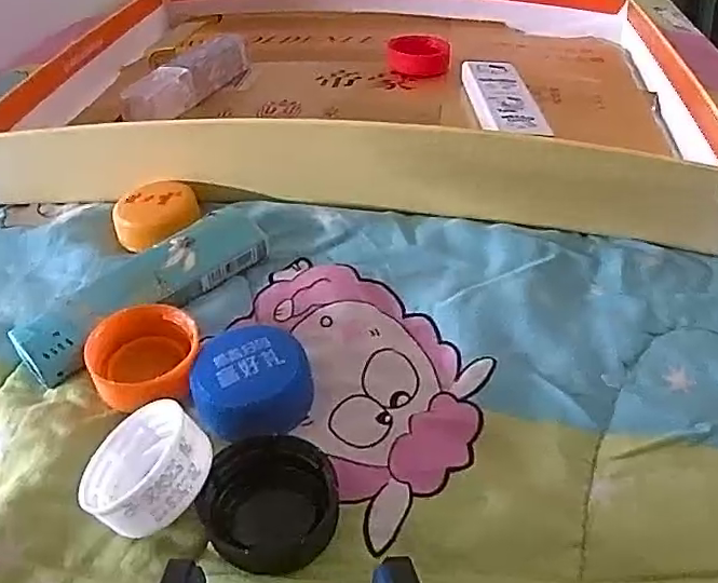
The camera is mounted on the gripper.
Comparing point (537, 181) and point (365, 530), the smaller distance from the camera belongs to point (365, 530).
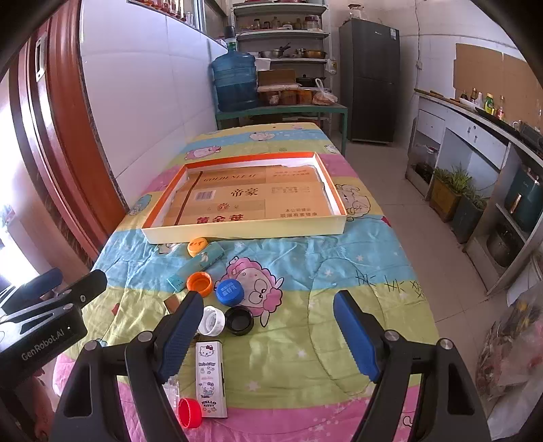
Comparing point (120, 102) and point (280, 340), the smaller distance from the camera belongs to point (280, 340).
